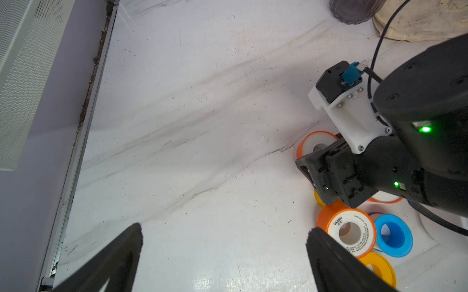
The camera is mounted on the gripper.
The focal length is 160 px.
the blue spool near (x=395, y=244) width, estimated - 0.05 meters
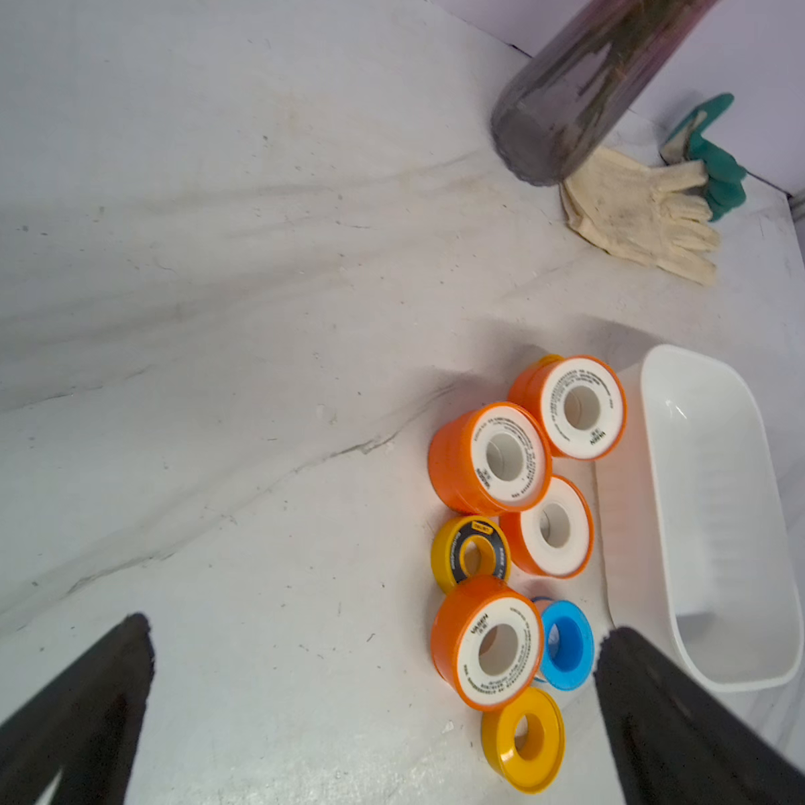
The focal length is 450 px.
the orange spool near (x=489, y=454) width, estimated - 0.09 meters
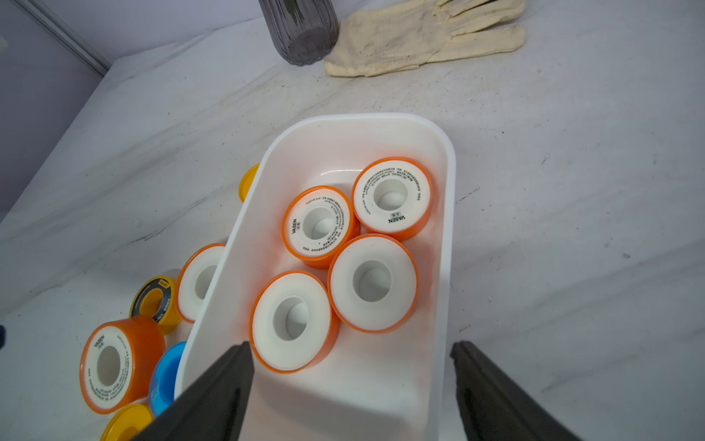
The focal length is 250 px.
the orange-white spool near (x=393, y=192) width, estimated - 0.07 meters
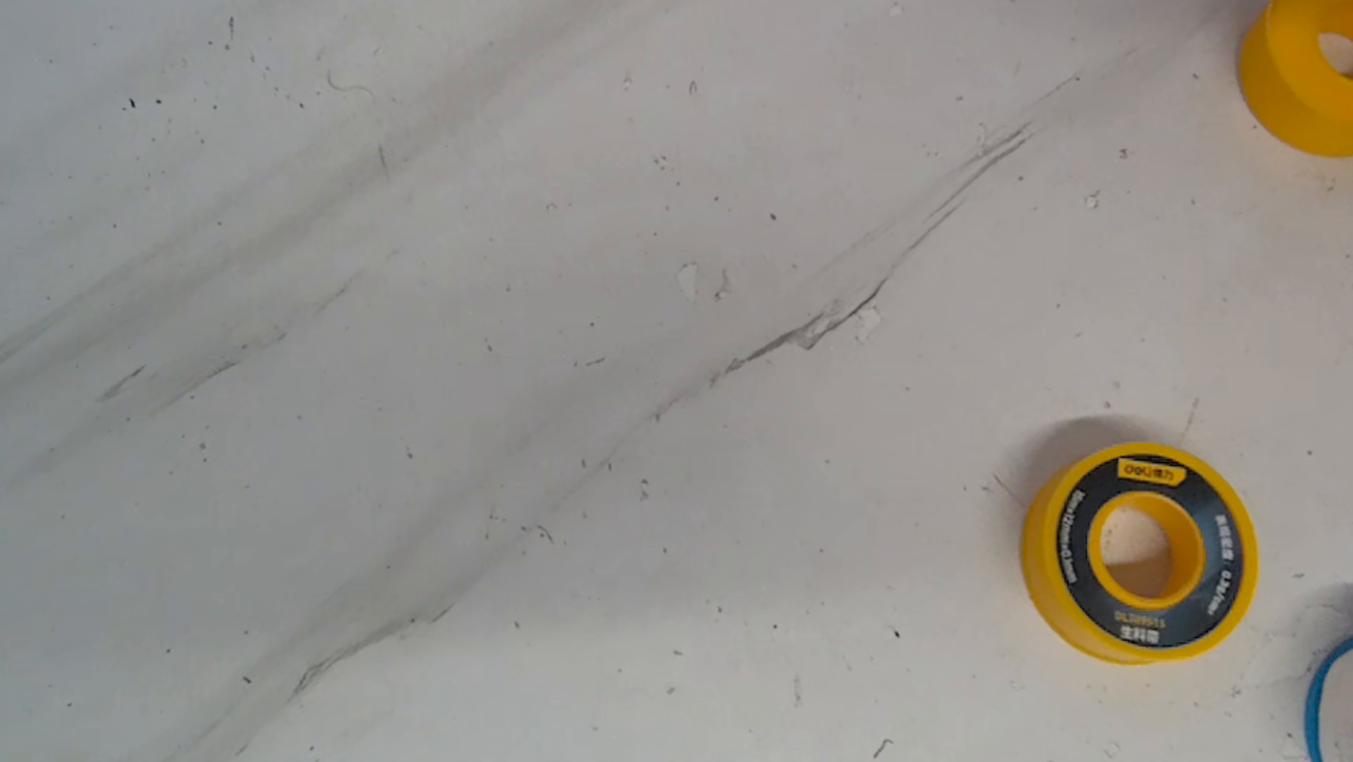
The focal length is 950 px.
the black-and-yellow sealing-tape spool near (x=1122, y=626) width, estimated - 0.06 meters
